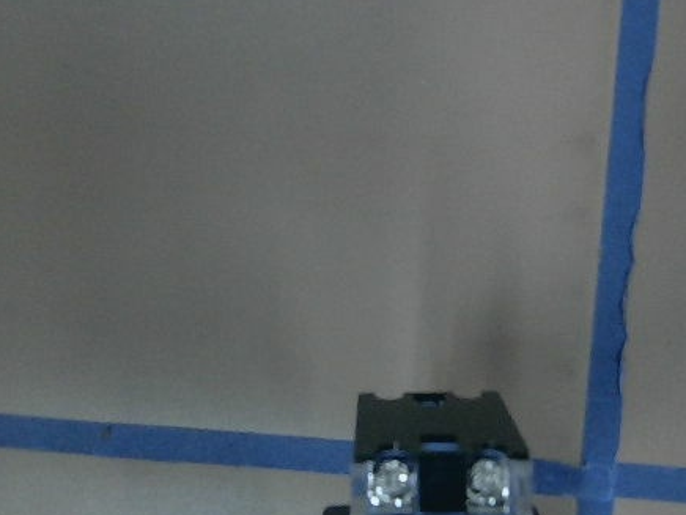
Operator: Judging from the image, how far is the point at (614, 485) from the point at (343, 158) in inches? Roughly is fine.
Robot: Roughly 5 in.
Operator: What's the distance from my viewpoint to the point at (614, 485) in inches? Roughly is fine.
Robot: Roughly 8 in.
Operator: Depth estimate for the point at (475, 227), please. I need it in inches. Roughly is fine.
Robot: Roughly 8 in.
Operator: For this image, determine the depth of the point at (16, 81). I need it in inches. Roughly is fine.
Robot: Roughly 8 in.
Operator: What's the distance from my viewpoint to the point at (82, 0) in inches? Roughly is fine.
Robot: Roughly 8 in.
